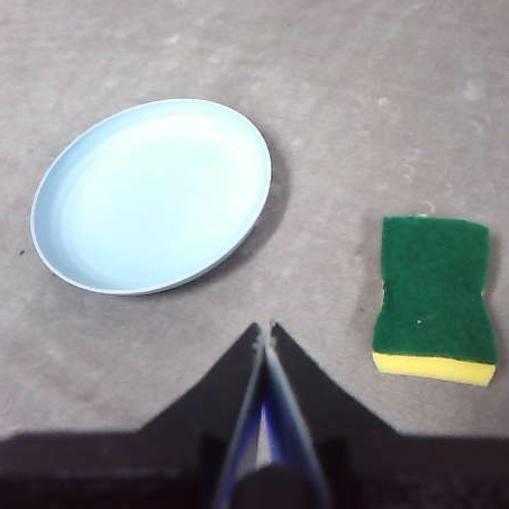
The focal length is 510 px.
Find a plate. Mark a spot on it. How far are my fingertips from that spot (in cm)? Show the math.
Where the fingertips would meet: at (264, 335), depth ~ 13.4 cm
Plate: at (153, 194), depth ~ 43.2 cm
Ahead = object depth - fingertip depth = 43.2 - 13.4 = 29.8 cm
Right of the fingertips ~ -9.5 cm
Down from the fingertips ~ -6.3 cm
Total distance = sqrt(ahead**2 + right**2 + down**2) = sqrt(29.8**2 + (-9.5)**2 + (-6.3)**2) = 31.9 cm
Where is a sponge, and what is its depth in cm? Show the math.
Position in the image: (434, 298)
Opposite edges: (432, 378), (447, 218)
Apparent size = sqrt((447 - 432)**2 + (378 - 218)**2) = 161 px
Actual size ~ 10.4 cm
Distance = focal length * actual size / apparent size = 510 * 10.4 / 161 = 32.9 cm
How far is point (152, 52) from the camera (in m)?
0.558
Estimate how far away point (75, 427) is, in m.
0.336
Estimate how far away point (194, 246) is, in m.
0.394
